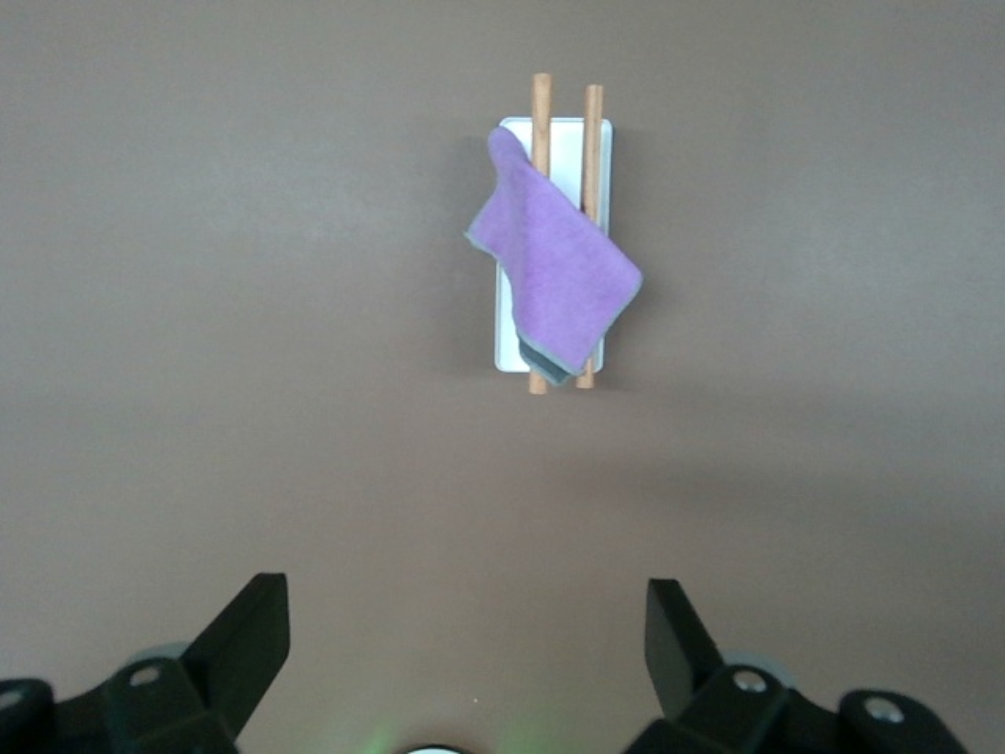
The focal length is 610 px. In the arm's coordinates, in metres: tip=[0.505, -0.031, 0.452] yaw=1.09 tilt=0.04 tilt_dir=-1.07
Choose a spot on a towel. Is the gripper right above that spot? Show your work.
Towel: pixel (553, 266)
Spot straight below the gripper: (507, 390)
Offset right in the picture ≈ 0.041 m
Offset up in the picture ≈ 0.114 m
Picture right, in the arm's axes = (cos(yaw), sin(yaw)) = (cos(1.09), sin(1.09)) = (0.462, 0.887)
Picture up, in the arm's axes = (-sin(yaw), cos(yaw)) = (-0.887, 0.462)
Move = offset right × picture right + offset up × picture up = 0.041 × (0.462, 0.887) + 0.114 × (-0.887, 0.462) = (-0.082, 0.089) m
New position = tip + move = (0.505, -0.031) + (-0.082, 0.089) = (0.423, 0.058) m
Distance to move = √((-0.082)² + 0.089²) = 0.121 m
Lined up (within 0.02 m)? 0.121 ≥ 0.02, so no
